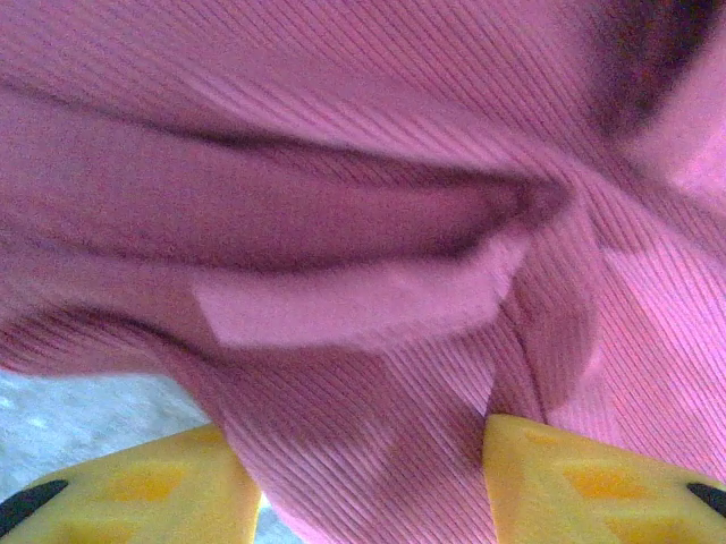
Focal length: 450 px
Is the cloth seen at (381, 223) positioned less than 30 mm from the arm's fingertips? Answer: no
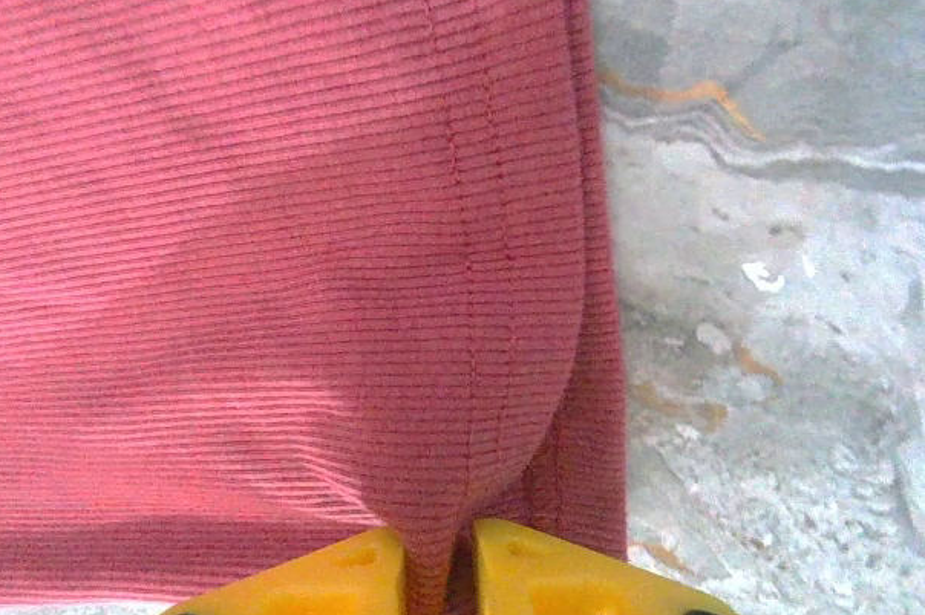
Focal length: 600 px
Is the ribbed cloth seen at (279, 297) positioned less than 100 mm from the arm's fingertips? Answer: yes
